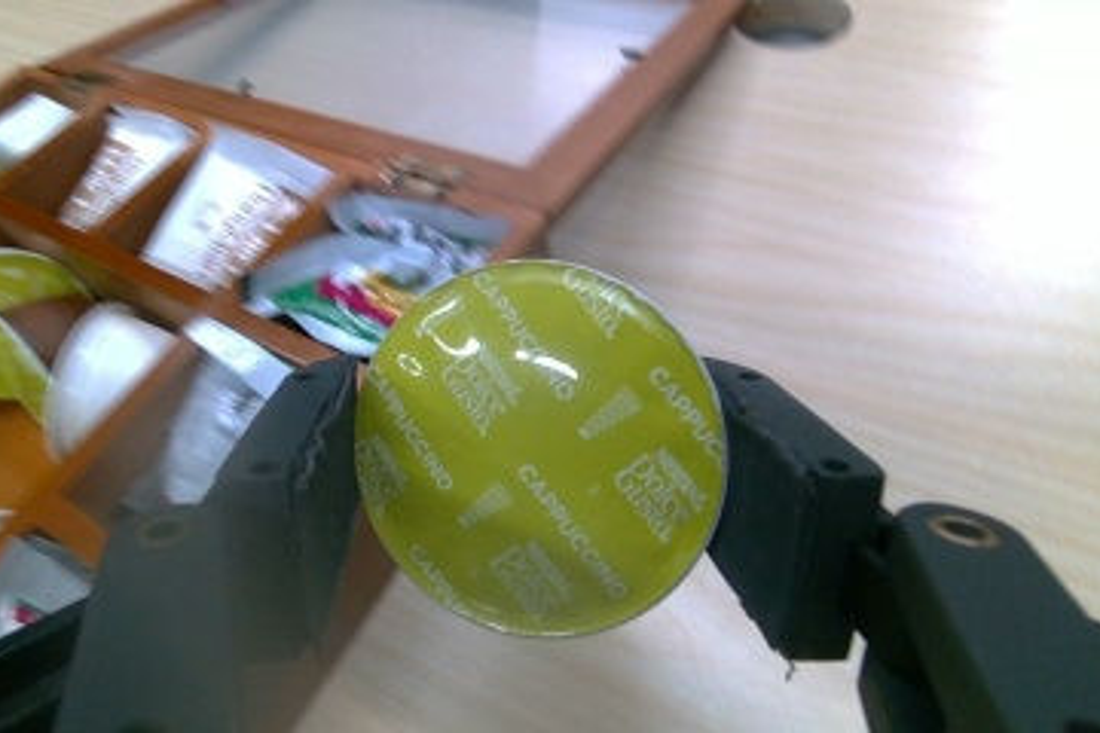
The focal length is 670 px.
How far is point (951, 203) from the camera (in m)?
0.23
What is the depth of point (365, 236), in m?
0.20
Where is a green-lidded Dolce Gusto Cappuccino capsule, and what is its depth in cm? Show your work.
Location: (542, 429)
Opposite edges: (542, 261), (542, 633)
Span in the image = 633 - 261 = 372 px
Real span ≈ 4.9 cm
Distance = focal length × real span / span in the image = 670 × 4.9 / 372 = 8.8 cm
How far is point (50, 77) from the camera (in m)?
0.28
